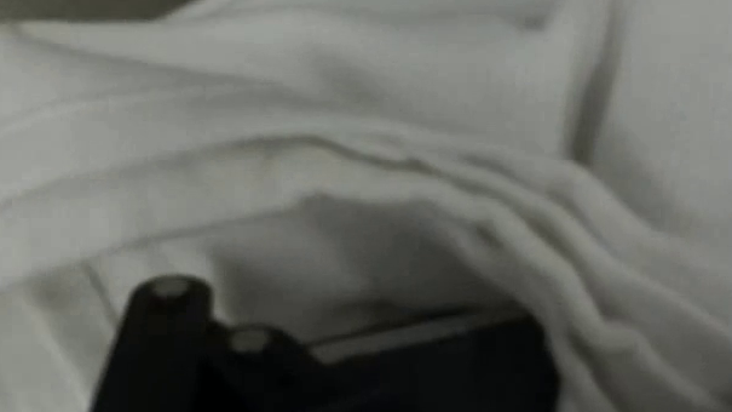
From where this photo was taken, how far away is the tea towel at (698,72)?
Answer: Its depth is about 13.9 cm.
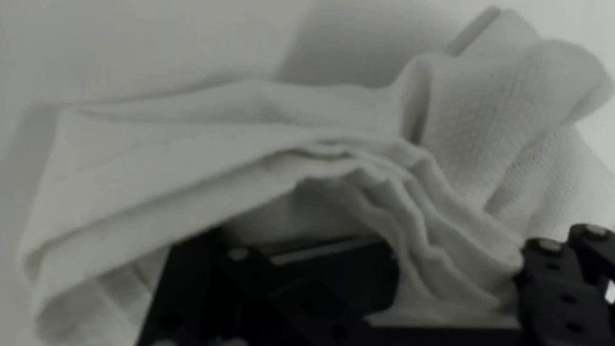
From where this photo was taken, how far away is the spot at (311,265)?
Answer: Its depth is about 12.7 cm.
